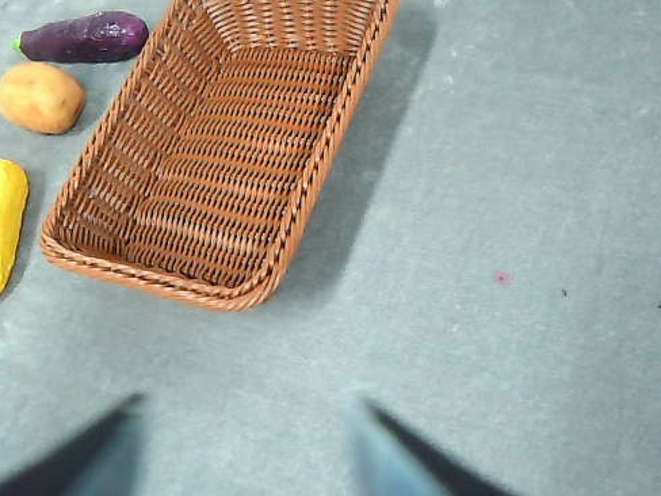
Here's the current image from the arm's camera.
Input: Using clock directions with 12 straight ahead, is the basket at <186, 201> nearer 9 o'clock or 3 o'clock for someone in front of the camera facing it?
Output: 3 o'clock
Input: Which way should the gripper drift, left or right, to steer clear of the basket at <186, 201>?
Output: Right
